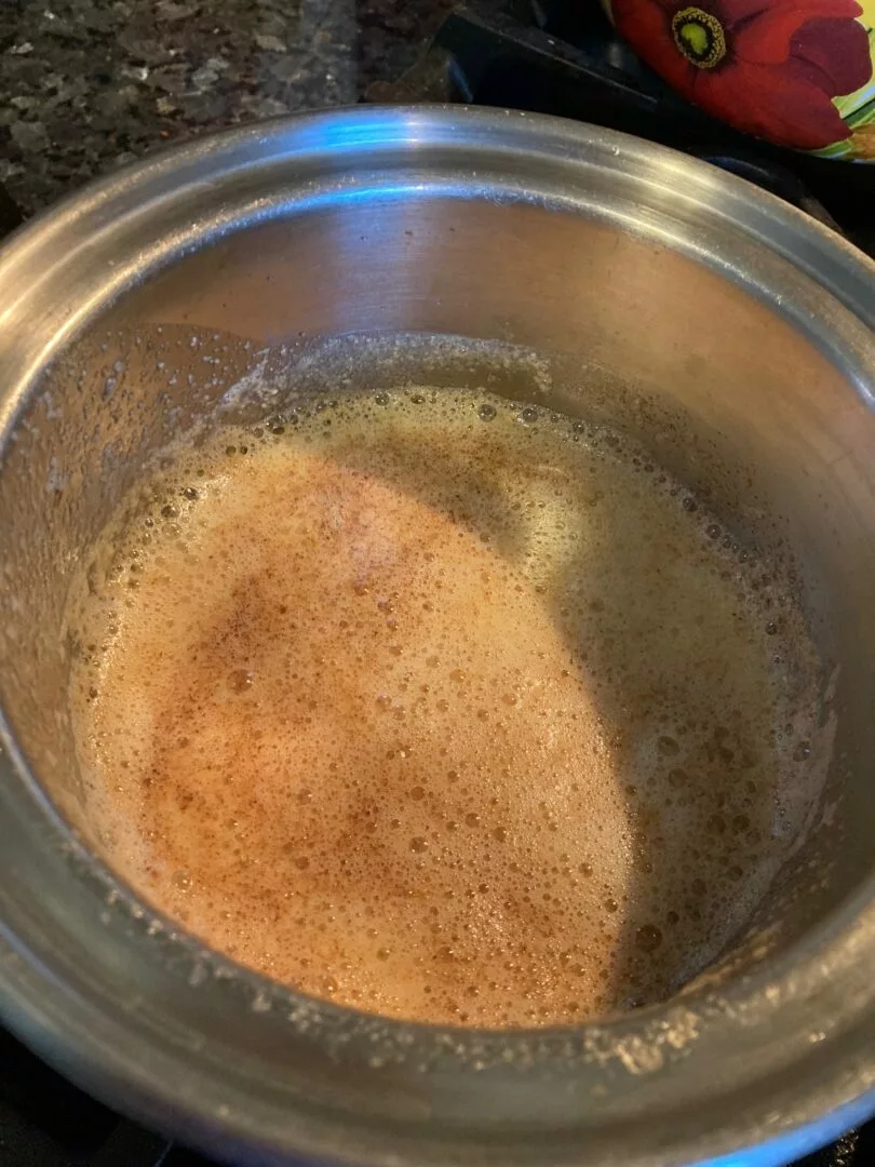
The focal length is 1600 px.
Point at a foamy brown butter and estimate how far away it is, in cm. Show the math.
Pixel: (443, 711)
Opposite edges: (70, 617), (811, 792)
Apparent span = √((811 − 70)² + (792 − 617)²) = 761 px
Actual span ≈ 15.5 cm
Depth = focal length × actual span ÷ apparent span = 1600 × 15.5 ÷ 761 = 32.6 cm
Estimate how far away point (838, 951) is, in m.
0.247
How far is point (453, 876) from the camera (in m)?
0.308
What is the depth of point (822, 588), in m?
0.324
